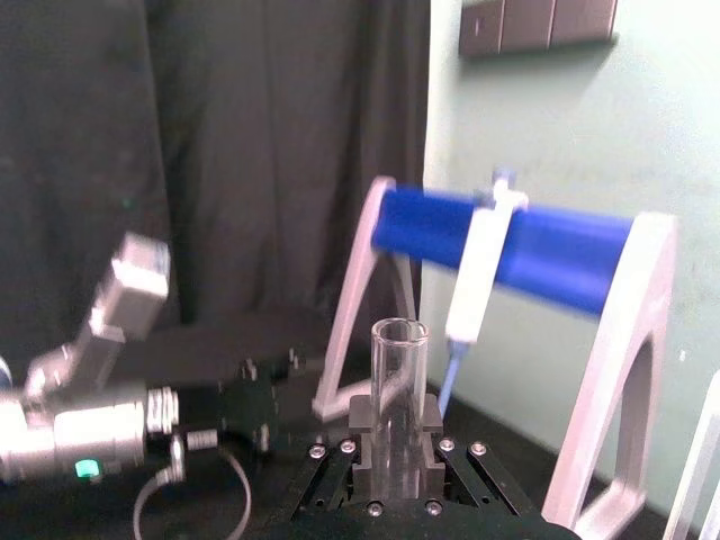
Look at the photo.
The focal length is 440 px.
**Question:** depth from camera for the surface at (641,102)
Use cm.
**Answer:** 62cm

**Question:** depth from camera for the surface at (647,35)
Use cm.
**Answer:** 60cm

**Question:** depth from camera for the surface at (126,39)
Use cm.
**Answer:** 57cm

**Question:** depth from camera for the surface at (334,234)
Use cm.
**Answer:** 85cm

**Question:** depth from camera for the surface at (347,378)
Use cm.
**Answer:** 62cm

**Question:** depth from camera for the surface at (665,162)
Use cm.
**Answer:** 61cm

